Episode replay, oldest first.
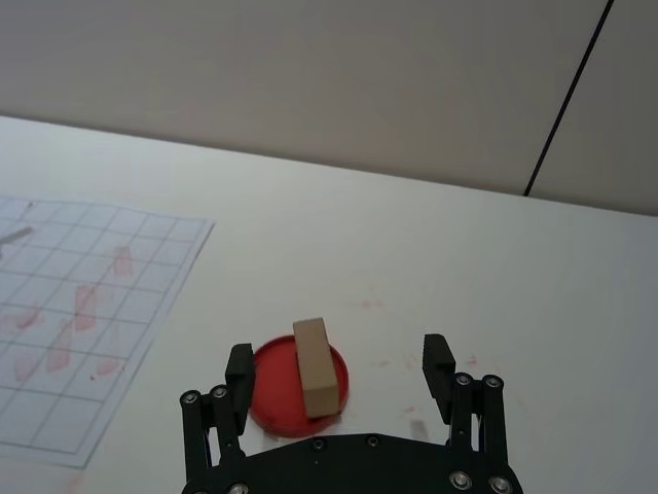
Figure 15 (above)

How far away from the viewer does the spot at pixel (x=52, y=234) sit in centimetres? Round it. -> 35
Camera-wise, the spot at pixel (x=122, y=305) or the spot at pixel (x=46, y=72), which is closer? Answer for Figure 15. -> spot at pixel (x=122, y=305)
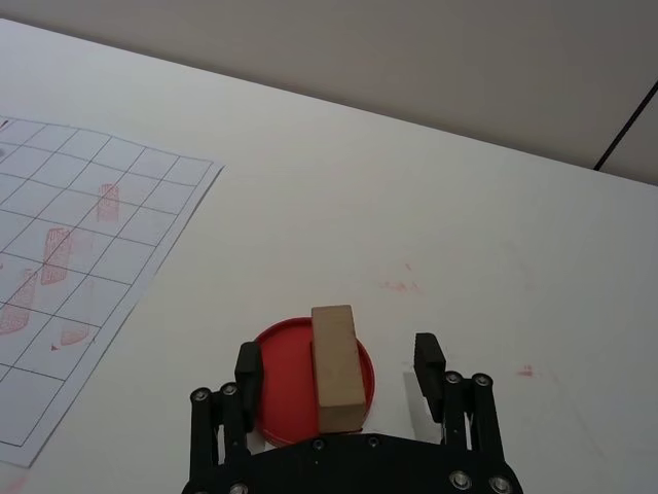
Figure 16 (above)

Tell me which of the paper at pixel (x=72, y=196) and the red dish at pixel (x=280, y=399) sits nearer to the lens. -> red dish
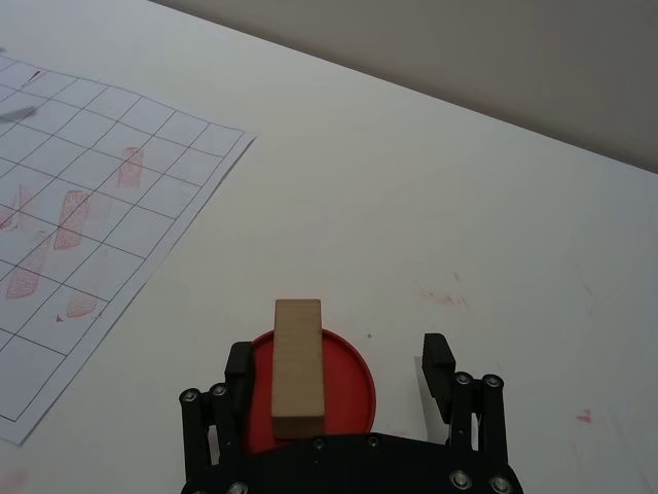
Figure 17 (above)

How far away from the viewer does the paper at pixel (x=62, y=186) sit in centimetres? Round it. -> 24
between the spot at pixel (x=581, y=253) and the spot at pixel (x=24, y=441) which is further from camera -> spot at pixel (x=581, y=253)
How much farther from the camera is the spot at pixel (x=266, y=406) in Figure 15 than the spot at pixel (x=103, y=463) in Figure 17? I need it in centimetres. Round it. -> 9
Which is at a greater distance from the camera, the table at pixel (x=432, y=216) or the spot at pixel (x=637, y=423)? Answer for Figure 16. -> table at pixel (x=432, y=216)
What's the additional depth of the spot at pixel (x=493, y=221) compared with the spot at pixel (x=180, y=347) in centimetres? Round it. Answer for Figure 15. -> 12
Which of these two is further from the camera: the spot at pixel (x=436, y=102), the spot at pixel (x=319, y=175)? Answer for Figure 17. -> spot at pixel (x=436, y=102)
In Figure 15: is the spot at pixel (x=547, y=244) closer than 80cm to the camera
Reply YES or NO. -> YES
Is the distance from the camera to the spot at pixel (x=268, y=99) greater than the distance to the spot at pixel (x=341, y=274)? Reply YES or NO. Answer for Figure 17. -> YES
